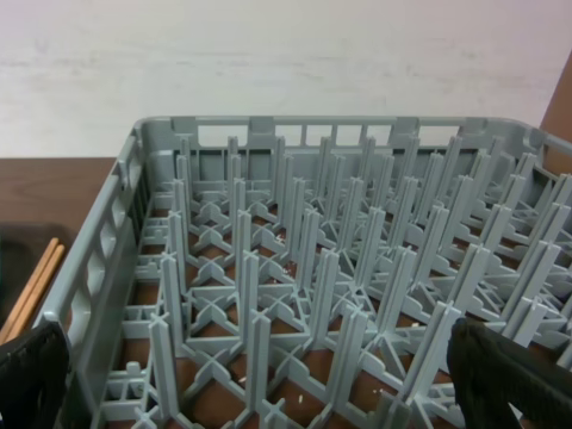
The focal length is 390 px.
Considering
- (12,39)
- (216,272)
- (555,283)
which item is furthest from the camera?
(12,39)

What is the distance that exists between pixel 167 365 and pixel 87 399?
58 millimetres

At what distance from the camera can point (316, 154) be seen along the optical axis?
49.6cm

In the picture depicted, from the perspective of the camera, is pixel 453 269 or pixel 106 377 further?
pixel 453 269

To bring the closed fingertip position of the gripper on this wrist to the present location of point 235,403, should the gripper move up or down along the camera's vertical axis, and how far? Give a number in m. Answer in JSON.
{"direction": "down", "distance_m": 0.091}

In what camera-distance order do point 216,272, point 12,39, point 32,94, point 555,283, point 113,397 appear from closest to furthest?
point 113,397
point 216,272
point 555,283
point 12,39
point 32,94

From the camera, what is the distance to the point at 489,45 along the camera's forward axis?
580 millimetres

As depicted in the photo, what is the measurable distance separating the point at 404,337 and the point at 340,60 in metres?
0.40

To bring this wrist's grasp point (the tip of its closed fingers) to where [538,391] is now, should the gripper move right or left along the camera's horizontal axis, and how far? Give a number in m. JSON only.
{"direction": "right", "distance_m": 0.051}

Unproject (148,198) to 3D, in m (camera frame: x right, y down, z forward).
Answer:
(-0.163, -0.019, 0.444)

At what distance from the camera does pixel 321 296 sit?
27.9 centimetres

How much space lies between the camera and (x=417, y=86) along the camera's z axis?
1.947ft

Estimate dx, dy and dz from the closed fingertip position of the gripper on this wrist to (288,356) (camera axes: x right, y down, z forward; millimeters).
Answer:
(11, 66, 179)

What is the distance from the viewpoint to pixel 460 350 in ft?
0.29

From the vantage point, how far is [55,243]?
1.227ft

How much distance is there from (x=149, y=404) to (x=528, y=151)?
51.0cm

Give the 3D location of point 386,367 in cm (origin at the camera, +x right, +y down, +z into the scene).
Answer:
(7.2, 11.0, 28.6)

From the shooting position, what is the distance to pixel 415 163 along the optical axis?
527 mm

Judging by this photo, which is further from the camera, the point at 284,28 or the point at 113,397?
the point at 284,28

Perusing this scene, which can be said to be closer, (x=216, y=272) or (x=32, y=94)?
(x=216, y=272)

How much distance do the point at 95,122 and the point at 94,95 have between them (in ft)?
0.13

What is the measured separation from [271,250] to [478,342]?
0.32 meters

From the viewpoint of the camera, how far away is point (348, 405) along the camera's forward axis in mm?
253

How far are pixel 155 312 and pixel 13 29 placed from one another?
43.8 cm

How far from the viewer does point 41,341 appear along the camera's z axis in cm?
8.1

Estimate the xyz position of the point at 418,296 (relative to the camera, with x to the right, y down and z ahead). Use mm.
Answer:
(116, 72, 352)

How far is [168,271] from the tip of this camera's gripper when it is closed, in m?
0.16
